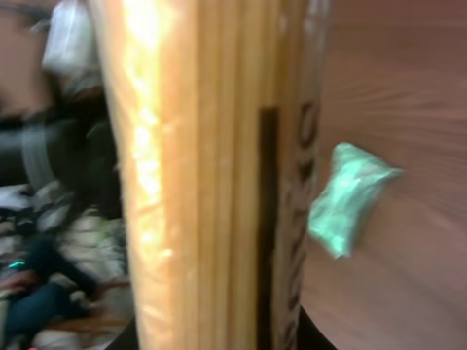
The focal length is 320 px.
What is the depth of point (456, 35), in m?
0.38
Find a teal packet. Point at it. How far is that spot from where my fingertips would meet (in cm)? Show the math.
Where the fingertips would meet: at (222, 289), depth: about 9.5 cm
Teal packet: at (360, 171), depth: about 39.3 cm
Forward = object depth - fingertip depth = 39.3 - 9.5 = 29.8 cm
Right of the fingertips: about 17.2 cm
Down from the fingertips: about -3.7 cm
Straight-line distance = sqrt(forward^2 + right^2 + down^2) = sqrt(29.8^2 + 17.2^2 + (-3.7)^2) = 34.6 cm
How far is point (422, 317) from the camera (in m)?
0.33
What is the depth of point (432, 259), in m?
0.34
